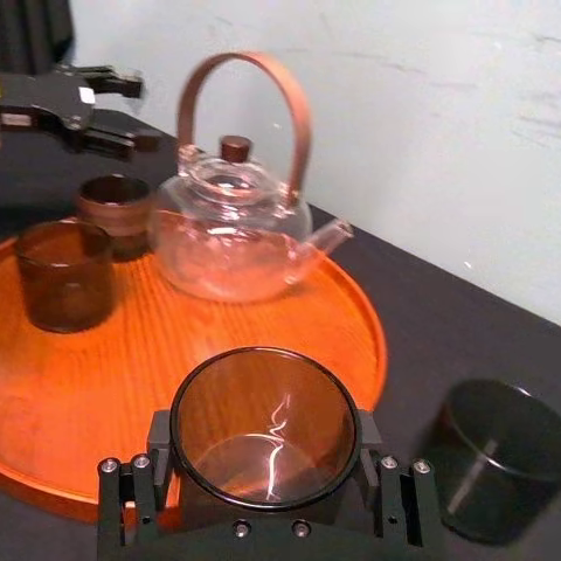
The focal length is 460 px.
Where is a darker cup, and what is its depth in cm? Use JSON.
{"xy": [519, 456], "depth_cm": 26.3}
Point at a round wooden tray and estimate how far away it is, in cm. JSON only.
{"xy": [34, 403], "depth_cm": 27.8}
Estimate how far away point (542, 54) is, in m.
0.375
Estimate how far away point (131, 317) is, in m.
0.357
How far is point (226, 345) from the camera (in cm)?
34.1
